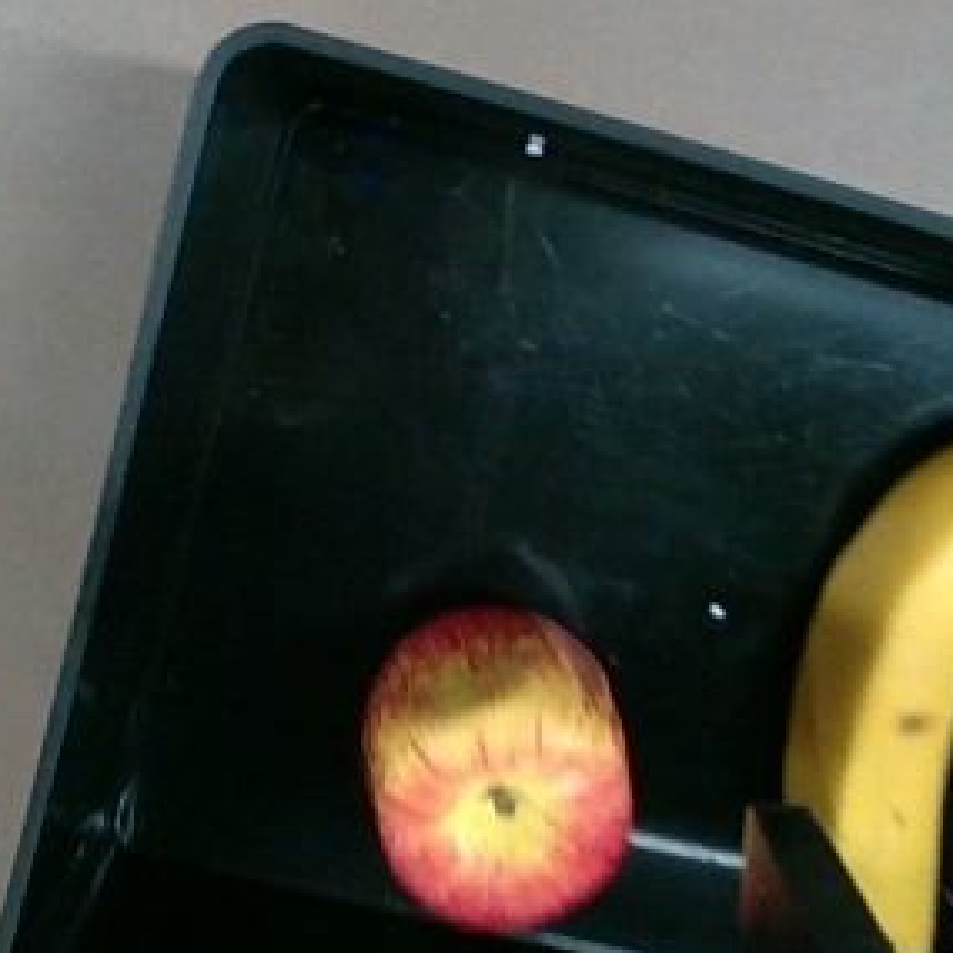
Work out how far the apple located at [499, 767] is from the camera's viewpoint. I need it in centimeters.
30.6 cm
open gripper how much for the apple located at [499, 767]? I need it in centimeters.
6.3 cm
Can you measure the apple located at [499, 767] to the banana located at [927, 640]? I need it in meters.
0.117 m
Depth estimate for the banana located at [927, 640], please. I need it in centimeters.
33.2 cm
